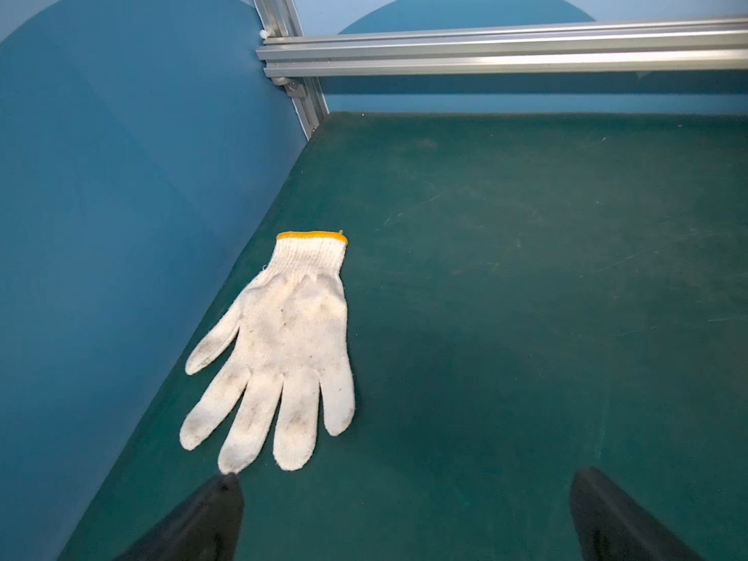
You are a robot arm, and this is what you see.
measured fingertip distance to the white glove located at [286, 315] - 220 millimeters.
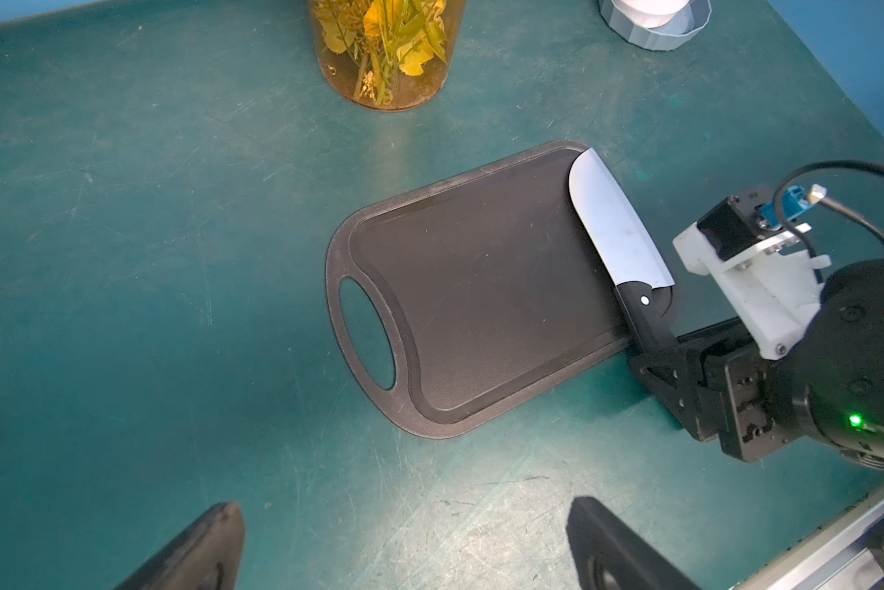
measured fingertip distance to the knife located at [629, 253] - 317 millimeters.
